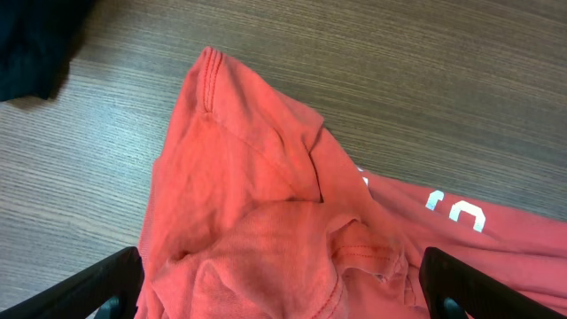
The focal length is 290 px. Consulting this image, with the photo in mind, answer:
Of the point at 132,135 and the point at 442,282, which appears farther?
the point at 132,135

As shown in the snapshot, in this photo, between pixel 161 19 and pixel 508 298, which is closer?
pixel 508 298

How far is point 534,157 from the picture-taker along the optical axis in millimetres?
242

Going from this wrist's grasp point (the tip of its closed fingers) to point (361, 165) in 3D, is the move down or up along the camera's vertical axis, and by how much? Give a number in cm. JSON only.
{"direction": "up", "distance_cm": 3.0}

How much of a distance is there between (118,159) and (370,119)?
20.1 cm

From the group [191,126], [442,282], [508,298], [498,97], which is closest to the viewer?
[508,298]

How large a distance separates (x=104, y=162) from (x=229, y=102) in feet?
0.372

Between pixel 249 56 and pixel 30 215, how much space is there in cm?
20.3

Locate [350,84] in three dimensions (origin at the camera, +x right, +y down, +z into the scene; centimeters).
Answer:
(5.5, -6.3, 23.9)

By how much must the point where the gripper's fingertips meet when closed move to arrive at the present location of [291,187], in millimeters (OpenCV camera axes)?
(6, -16, 93)

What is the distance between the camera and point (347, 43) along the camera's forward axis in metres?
0.245

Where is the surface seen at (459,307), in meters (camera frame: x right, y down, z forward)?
(0.048, 0.040, 0.078)

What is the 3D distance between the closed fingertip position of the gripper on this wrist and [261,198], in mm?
93

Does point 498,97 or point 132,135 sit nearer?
point 132,135

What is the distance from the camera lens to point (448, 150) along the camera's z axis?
238 mm

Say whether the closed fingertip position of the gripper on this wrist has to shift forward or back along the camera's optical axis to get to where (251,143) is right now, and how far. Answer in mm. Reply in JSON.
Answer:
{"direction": "forward", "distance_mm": 88}

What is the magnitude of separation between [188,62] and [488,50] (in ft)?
0.858

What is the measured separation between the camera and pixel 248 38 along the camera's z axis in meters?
0.239

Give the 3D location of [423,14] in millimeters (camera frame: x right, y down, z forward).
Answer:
(125, -130, 254)

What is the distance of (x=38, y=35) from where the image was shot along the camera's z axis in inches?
8.04

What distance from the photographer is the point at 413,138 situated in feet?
0.777

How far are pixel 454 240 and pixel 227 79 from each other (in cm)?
21.0

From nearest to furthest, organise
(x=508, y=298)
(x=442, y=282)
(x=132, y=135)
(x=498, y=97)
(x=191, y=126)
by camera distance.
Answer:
(x=508, y=298), (x=442, y=282), (x=191, y=126), (x=132, y=135), (x=498, y=97)

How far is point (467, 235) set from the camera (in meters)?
0.226

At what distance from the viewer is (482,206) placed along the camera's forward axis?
0.232m

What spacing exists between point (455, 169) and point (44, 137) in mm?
325

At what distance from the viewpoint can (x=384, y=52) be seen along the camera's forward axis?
0.246 m
